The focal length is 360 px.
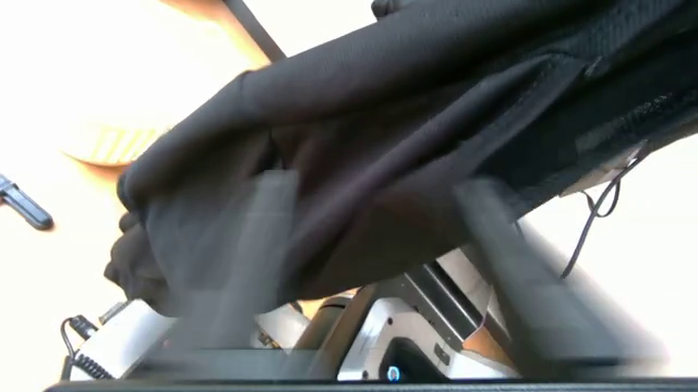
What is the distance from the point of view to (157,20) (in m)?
0.94

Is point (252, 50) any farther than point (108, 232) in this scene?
Yes

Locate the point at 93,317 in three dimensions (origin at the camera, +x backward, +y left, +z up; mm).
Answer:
(-863, 624, -297)

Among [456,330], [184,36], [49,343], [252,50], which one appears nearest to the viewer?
[456,330]

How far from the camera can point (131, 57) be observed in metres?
1.03

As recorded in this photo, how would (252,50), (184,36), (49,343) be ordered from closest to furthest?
1. (49,343)
2. (184,36)
3. (252,50)

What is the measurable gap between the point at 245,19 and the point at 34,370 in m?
1.43

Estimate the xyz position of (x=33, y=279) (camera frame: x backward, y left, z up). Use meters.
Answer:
(-0.816, 0.730, -0.192)

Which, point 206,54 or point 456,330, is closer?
point 456,330

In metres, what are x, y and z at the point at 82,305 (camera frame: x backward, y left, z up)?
(-0.857, 0.647, -0.266)

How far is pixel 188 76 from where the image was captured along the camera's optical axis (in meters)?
1.06

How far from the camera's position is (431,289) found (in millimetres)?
428

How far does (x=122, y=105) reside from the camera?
3.594ft

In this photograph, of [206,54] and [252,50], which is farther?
[252,50]

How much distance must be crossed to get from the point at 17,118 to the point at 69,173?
0.18 metres

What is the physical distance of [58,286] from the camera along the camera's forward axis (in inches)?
33.08

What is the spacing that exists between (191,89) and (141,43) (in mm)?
175

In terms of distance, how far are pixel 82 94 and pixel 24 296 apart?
576 millimetres

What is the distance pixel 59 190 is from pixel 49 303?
11.21 inches

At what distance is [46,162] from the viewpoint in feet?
2.97

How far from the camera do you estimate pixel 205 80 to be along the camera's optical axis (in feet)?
3.37

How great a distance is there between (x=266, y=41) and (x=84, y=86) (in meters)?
0.78

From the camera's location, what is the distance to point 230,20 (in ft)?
5.05
